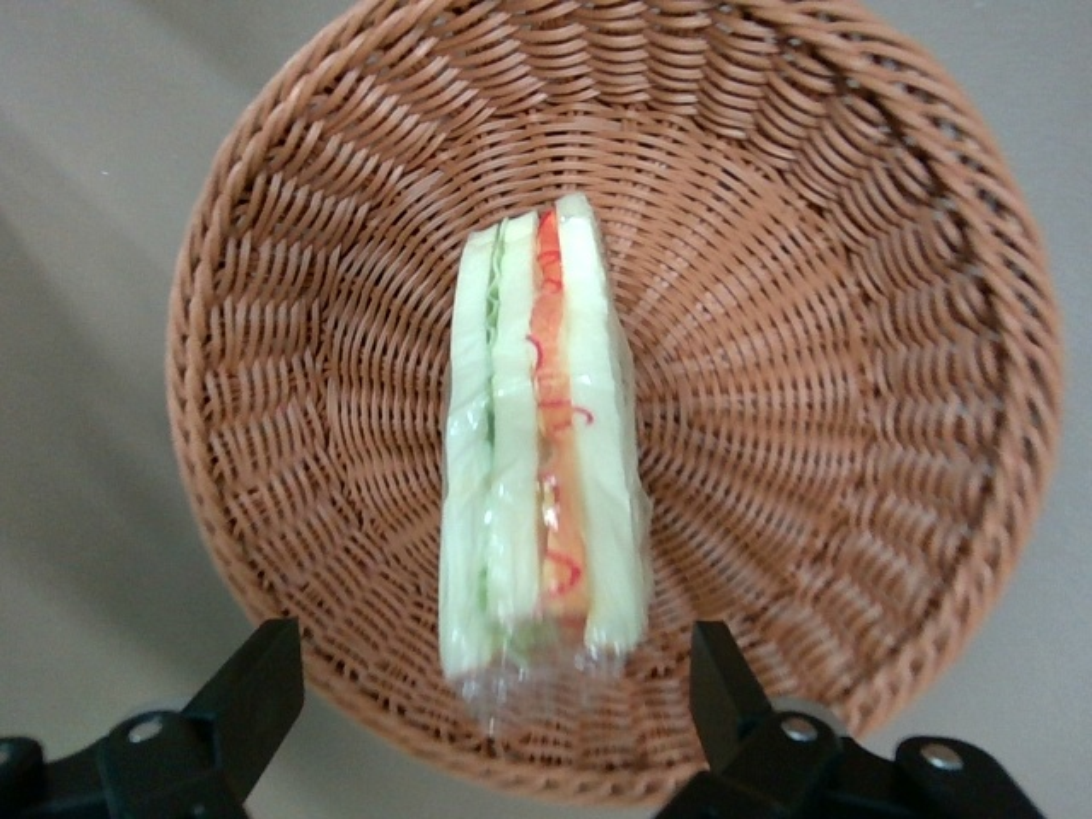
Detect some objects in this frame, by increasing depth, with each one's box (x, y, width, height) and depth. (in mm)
1. wrapped sandwich: [439, 195, 211, 486], 162 mm
2. brown wicker basket: [167, 0, 893, 804], 238 mm

